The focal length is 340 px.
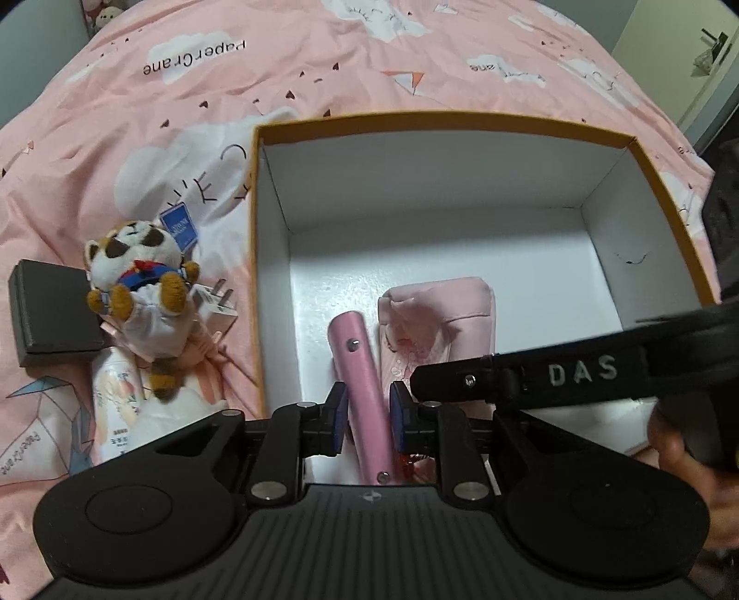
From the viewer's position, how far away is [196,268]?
20.8 centimetres

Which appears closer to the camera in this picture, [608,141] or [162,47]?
[608,141]

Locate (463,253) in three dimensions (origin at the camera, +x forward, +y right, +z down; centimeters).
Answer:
(27.4, 7.6, -4.5)

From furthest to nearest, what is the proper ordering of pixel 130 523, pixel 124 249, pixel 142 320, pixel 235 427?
1. pixel 124 249
2. pixel 142 320
3. pixel 235 427
4. pixel 130 523

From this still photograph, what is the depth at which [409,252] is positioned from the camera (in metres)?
0.272

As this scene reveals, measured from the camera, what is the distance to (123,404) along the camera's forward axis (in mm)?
206

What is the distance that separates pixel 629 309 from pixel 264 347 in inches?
11.59

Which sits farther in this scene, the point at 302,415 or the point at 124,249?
the point at 124,249

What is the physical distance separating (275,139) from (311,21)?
0.453 metres

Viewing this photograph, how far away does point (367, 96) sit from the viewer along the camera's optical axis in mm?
308

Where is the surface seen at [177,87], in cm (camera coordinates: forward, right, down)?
(35.2, -27.3, -31.0)

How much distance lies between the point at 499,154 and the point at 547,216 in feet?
0.349

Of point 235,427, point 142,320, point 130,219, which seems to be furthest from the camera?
point 130,219

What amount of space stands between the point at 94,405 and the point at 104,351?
0.049 m

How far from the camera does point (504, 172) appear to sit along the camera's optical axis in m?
0.238

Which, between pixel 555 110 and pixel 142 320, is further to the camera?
pixel 555 110

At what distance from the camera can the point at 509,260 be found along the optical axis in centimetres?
27.4

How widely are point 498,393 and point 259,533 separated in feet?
0.272

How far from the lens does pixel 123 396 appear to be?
20.9 centimetres

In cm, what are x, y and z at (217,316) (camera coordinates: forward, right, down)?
(23.1, -11.0, 0.6)

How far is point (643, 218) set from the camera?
20.6cm

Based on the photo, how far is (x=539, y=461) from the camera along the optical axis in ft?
0.214

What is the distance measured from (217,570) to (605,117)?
0.733m
